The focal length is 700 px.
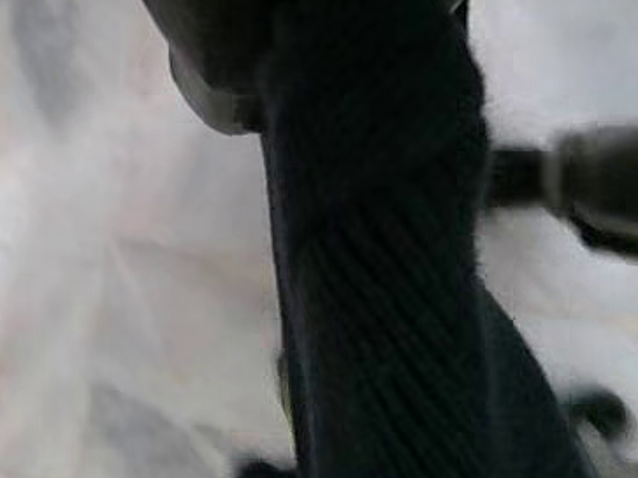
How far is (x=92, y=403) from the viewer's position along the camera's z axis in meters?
0.783

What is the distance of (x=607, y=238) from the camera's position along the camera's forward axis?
46.6 centimetres

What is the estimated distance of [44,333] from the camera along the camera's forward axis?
776mm

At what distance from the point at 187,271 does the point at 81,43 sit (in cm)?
28.3

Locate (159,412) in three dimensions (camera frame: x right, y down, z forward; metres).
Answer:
(-0.180, 0.194, 0.787)

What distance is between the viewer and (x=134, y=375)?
782 mm

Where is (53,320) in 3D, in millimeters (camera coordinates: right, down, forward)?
(-301, 93, 775)

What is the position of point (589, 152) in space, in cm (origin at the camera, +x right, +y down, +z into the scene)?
(16.3, -5.4, 44.6)

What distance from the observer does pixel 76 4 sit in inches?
29.46

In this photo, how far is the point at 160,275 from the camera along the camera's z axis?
0.773 metres

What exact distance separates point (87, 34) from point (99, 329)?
0.333m

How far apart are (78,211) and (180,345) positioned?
0.188m

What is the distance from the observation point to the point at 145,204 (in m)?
0.765

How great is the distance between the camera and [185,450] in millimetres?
793

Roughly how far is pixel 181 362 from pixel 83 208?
205 millimetres

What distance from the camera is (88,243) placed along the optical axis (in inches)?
30.22

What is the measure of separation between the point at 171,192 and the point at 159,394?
0.227 m

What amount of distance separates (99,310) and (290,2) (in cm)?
76.3
